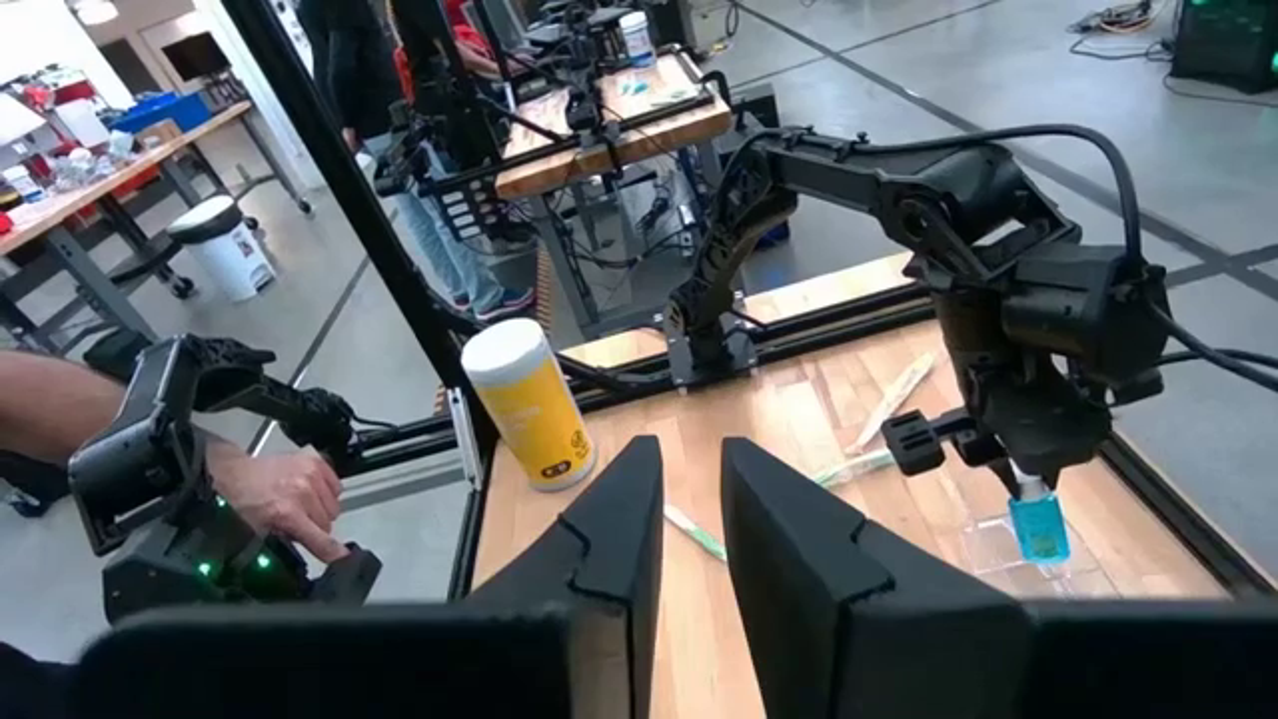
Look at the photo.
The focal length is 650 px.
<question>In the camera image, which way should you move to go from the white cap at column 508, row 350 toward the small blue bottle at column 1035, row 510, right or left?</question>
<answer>right</answer>
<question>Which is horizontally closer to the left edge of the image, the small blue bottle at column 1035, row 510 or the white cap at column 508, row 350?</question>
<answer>the white cap</answer>
